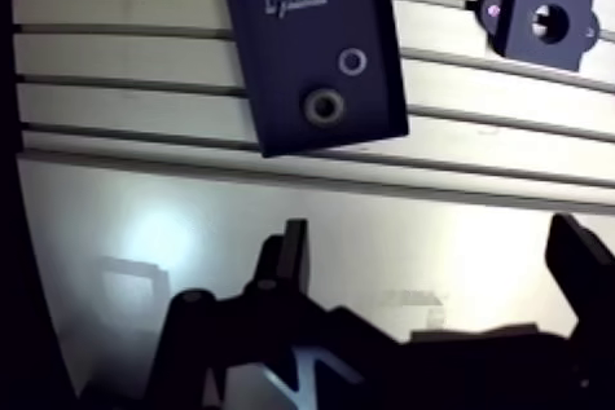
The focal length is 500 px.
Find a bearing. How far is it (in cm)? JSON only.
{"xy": [325, 106], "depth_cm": 42.2}
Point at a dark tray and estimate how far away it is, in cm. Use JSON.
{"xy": [307, 39], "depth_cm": 40.0}
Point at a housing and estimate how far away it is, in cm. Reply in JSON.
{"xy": [544, 25], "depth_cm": 40.4}
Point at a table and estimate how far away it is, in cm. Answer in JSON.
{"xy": [121, 65], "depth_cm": 40.7}
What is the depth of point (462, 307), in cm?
52.1
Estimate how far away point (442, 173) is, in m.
0.464
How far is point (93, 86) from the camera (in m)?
0.418
